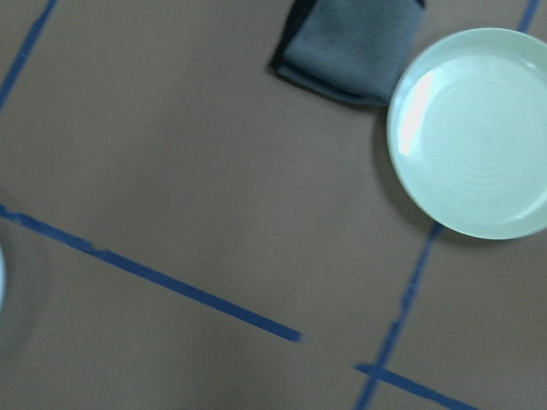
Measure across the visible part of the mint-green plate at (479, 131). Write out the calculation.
True span: about 18.2 cm
Edges: (466, 30), (466, 235)
Span in the image = 235 - 30 = 205 px
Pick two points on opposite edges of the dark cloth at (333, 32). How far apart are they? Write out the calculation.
True span: about 11.1 cm
Edges: (287, 15), (406, 61)
Span in the image = sqrt((406 - 287)^2 + (61 - 15)^2) = 128 px
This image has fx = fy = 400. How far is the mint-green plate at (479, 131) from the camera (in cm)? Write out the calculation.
Depth = focal length * true span / span in the image = 400 * 18.2 / 205 = 35.5 cm
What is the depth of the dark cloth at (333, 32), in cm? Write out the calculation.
Depth = focal length * true span / span in the image = 400 * 11.1 / 128 = 34.7 cm
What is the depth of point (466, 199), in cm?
34.8
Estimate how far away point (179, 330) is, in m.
0.331
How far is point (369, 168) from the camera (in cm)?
34.9
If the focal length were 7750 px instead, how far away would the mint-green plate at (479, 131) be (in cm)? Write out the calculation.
Depth = focal length * true span / span in the image = 7750 * 18.2 / 205 = 688.0 cm
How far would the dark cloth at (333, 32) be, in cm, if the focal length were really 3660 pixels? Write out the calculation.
Depth = focal length * true span / span in the image = 3660 * 11.1 / 128 = 317.4 cm
